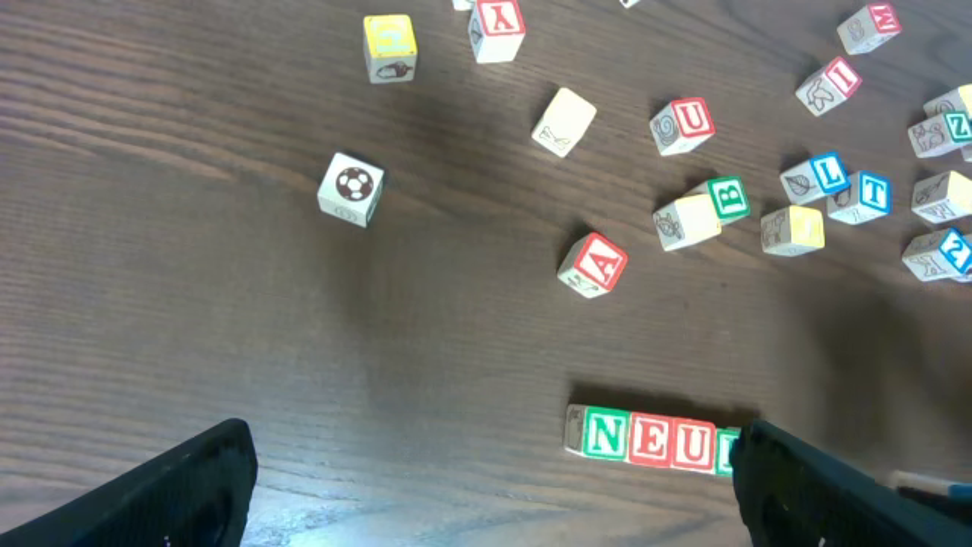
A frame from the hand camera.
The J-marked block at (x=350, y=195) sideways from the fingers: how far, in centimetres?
Left 8.1 centimetres

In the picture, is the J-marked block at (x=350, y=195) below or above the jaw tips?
Above

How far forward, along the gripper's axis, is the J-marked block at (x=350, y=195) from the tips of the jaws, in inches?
8.2 inches

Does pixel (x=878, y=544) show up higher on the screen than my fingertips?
No

